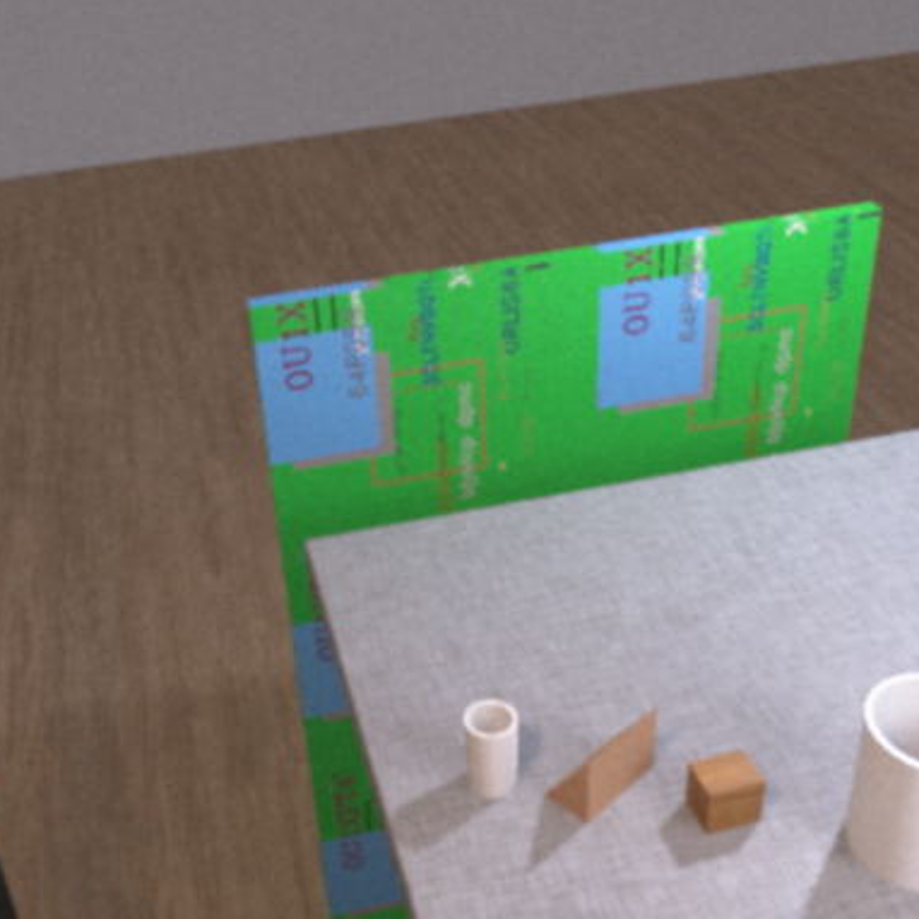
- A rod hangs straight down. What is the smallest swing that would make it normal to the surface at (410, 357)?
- 90 deg
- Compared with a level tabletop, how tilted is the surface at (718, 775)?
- 1 deg
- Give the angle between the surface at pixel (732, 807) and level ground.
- 90 deg
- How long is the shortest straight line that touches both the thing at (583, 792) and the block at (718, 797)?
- 3.5 centimeters
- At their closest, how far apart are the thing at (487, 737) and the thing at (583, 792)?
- 2.2 centimeters
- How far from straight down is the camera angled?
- 58 deg
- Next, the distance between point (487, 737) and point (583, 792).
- 7.4 centimeters
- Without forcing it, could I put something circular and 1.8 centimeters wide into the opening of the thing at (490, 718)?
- yes
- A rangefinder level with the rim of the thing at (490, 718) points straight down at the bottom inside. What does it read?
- 5.3 centimeters
